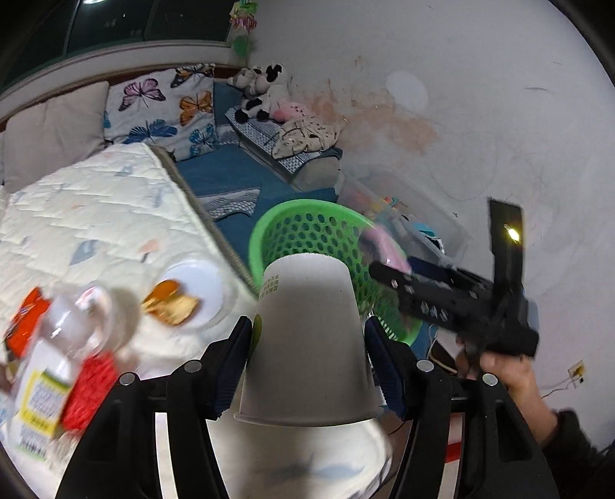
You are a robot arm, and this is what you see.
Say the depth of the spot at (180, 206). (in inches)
11.7 in.
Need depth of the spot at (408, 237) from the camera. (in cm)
61.9 cm.
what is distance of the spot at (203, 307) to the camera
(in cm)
21.4 cm.
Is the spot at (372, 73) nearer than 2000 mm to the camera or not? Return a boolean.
True
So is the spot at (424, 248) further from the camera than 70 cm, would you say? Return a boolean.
False
